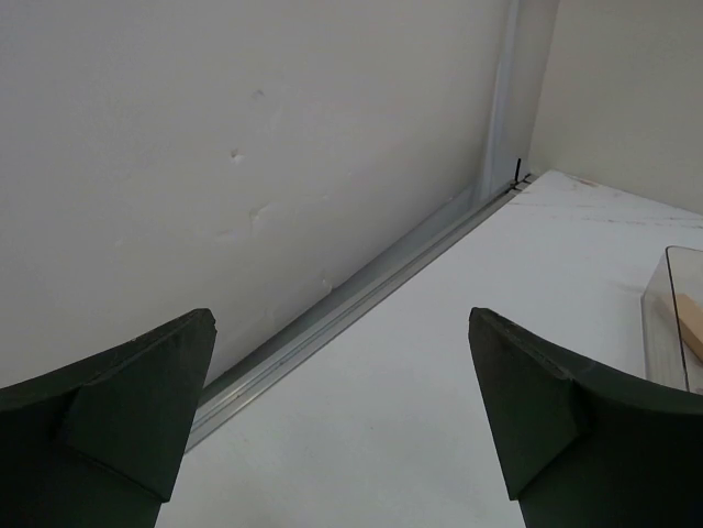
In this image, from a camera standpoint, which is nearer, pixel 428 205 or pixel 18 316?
pixel 18 316

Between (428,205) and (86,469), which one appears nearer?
(86,469)

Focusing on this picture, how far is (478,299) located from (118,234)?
324mm

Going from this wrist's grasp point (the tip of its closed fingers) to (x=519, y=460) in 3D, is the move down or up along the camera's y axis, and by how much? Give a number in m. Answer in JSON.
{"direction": "down", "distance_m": 0.031}

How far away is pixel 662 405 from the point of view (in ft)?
0.210

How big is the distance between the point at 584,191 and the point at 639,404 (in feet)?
1.958

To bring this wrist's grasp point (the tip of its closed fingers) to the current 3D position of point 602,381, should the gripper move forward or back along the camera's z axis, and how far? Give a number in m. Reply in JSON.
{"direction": "back", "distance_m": 0.068}

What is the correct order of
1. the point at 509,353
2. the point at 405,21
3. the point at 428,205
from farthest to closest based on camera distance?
the point at 428,205 > the point at 405,21 > the point at 509,353

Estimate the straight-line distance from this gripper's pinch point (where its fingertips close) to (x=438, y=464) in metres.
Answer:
0.209

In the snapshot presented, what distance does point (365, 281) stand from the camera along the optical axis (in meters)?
0.547

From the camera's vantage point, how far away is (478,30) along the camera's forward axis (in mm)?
523

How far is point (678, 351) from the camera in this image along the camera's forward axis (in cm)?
36.9

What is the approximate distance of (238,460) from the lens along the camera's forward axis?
1.034 ft

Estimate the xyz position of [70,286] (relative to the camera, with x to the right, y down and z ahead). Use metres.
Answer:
(-0.194, 0.011, 0.291)

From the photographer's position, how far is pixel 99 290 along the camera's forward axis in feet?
1.012

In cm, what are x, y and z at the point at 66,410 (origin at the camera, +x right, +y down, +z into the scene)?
(-5.1, 2.5, 7.5)

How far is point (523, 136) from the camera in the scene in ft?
2.089

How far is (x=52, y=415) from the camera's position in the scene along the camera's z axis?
0.235ft

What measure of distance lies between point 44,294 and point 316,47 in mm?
277

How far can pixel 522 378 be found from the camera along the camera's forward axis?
0.103 meters

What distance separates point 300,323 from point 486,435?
0.806 ft

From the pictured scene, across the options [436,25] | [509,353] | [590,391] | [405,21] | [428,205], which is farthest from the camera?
[428,205]

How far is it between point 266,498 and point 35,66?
0.294m

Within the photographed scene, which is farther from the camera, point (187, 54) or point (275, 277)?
point (275, 277)

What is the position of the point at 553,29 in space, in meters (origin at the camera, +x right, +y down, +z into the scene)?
(0.248, -0.301, 0.531)

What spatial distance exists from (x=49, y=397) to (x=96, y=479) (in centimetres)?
2.1

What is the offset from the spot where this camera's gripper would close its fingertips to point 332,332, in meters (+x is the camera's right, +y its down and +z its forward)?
(-0.016, 0.045, 0.271)
